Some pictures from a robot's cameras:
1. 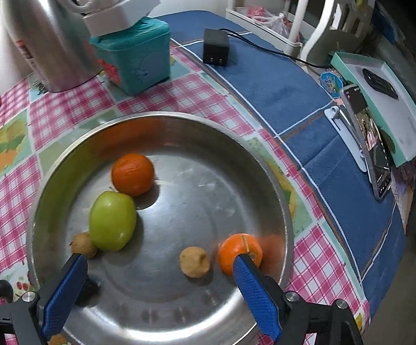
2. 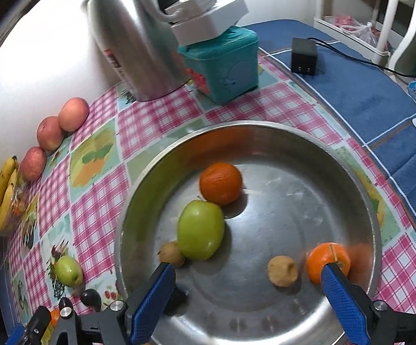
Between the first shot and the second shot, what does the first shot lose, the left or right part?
left
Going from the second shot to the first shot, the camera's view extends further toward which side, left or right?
right
